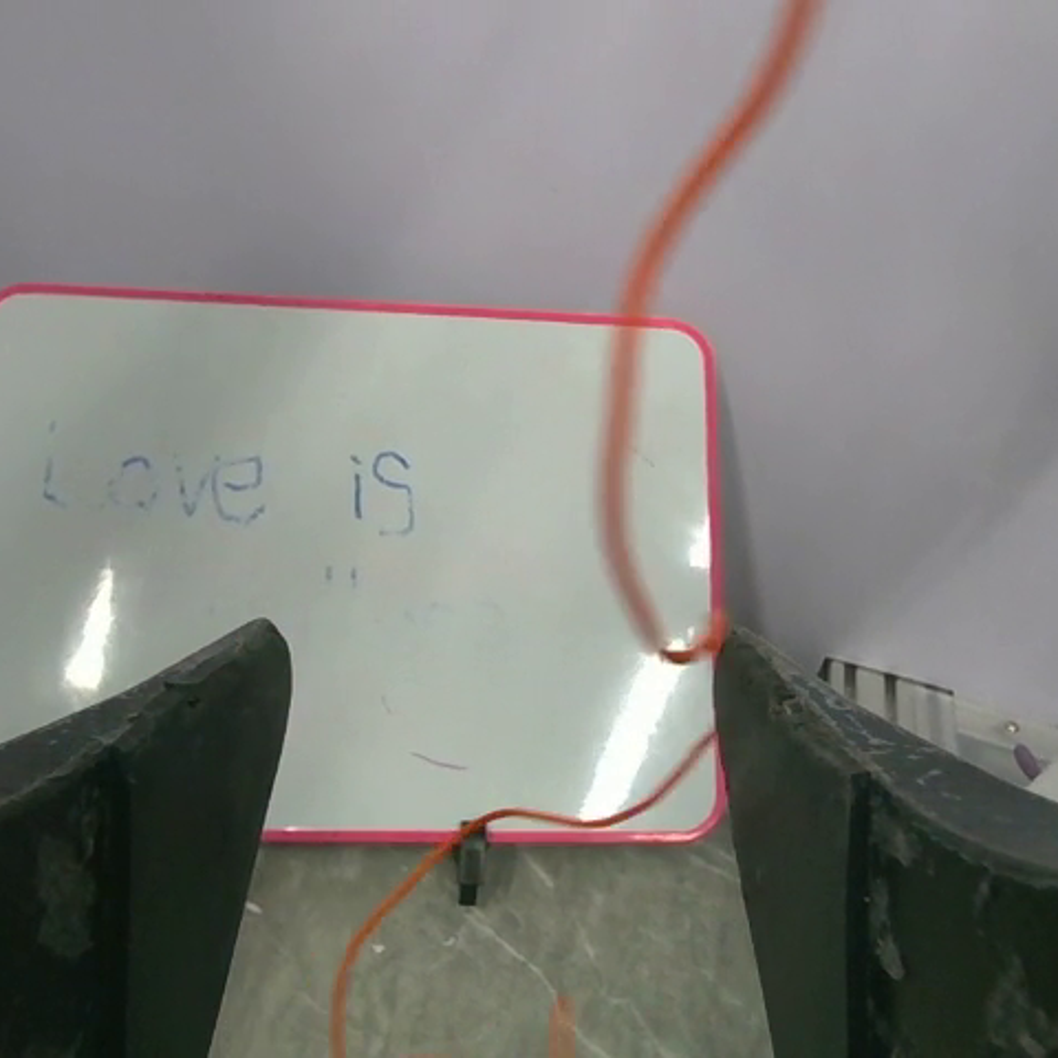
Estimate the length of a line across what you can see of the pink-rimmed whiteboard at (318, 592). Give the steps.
Real size ≈ 29.6 cm
Opposite edges: (304, 841), (336, 302)
Size in the image = sqrt((336 - 304)^2 + (841 - 302)^2) = 540 px
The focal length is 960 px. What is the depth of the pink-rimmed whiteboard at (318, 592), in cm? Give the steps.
Distance = focal length * real size / size in the image = 960 * 29.6 / 540 = 52.6 cm
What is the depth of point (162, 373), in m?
0.527
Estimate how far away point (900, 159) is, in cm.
51.5
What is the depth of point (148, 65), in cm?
59.2
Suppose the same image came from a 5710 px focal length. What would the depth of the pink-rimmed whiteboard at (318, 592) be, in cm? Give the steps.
Distance = focal length * real size / size in the image = 5710 * 29.6 / 540 = 313.0 cm
